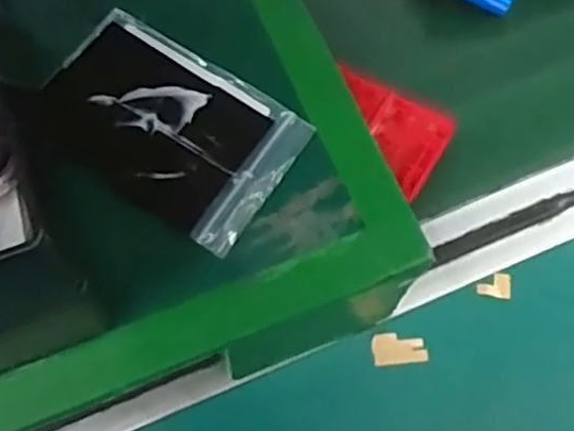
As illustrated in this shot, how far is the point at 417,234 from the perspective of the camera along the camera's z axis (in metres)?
0.31

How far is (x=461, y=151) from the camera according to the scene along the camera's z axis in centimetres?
43.2

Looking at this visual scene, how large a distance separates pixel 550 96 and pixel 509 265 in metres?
0.11

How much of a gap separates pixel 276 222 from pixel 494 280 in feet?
0.52

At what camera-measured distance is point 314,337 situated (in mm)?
390

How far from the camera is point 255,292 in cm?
29.7

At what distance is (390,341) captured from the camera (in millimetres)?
400

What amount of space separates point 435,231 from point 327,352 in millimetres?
89

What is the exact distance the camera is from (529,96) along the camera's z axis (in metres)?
0.46

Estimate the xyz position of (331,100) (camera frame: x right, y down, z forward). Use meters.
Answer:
(0.019, -0.051, 0.326)

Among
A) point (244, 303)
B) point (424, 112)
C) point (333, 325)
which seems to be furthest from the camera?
point (424, 112)

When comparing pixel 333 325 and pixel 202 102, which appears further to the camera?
pixel 333 325

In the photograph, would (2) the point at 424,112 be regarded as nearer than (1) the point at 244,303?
No

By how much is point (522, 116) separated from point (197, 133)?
8.77 inches

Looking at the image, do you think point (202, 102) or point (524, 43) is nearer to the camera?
point (202, 102)

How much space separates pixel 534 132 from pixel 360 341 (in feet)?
0.53

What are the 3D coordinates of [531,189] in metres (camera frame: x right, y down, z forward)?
(0.138, -0.015, 0.432)

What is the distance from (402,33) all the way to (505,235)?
137 mm

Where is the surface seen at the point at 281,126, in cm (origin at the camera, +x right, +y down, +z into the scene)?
(-0.2, -3.9, 32.0)

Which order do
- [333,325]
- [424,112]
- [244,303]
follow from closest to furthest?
[244,303] → [333,325] → [424,112]

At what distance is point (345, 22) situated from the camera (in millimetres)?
451

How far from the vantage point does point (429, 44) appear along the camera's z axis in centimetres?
45.9

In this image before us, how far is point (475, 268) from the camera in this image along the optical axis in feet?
1.35
